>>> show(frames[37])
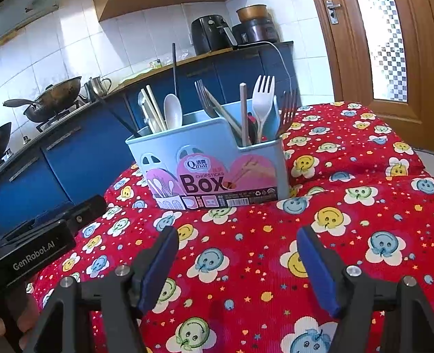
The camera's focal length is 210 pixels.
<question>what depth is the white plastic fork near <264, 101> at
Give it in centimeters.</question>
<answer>23.1 centimeters</answer>
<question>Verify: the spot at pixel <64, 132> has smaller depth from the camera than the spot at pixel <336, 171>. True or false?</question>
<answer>False</answer>
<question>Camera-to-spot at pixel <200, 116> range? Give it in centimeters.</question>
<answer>26.8 centimeters</answer>
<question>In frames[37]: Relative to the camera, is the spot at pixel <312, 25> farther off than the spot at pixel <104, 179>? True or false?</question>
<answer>True</answer>
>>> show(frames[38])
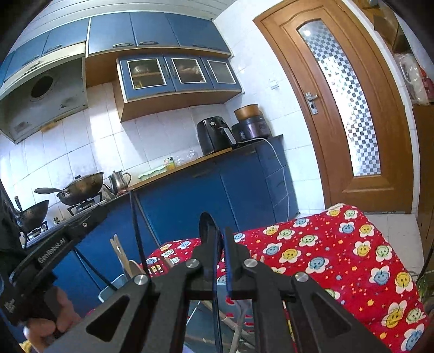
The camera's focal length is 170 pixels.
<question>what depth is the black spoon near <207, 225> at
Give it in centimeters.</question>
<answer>12.4 centimeters</answer>
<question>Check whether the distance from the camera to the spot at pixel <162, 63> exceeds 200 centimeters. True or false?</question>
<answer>False</answer>
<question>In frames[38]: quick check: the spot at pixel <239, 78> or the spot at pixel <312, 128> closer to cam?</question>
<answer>The spot at pixel <312, 128></answer>
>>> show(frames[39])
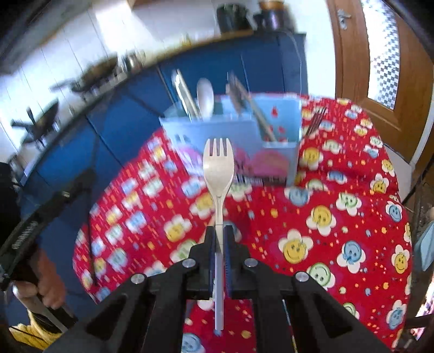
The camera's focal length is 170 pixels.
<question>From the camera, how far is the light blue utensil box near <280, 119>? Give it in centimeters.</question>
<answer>20.7 centimeters</answer>
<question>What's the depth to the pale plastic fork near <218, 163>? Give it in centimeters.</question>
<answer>13.9 centimeters</answer>
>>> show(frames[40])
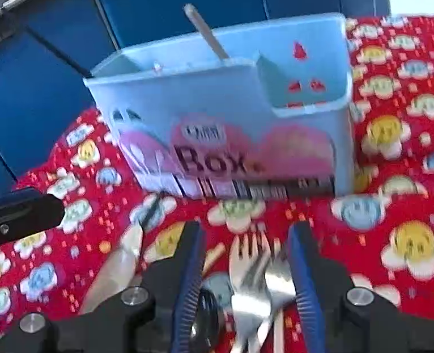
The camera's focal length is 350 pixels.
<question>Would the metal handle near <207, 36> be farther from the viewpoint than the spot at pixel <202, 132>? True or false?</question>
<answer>False</answer>
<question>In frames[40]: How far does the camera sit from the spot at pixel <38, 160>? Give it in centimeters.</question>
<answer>76.6 centimeters</answer>
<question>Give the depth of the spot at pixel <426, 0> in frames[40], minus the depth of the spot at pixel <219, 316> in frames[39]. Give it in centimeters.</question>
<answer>107.8 centimeters</answer>
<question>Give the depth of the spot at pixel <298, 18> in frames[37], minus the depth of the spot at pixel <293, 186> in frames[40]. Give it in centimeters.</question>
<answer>86.3 centimeters</answer>
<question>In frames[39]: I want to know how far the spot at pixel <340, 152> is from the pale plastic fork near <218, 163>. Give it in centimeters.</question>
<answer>22.4 centimeters</answer>
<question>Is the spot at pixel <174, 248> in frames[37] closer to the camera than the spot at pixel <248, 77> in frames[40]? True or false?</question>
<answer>True</answer>
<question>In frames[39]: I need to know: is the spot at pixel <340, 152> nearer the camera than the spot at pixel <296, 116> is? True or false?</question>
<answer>False</answer>
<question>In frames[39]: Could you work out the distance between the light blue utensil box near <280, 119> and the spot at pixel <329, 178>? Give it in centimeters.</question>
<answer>12.1 centimeters</answer>
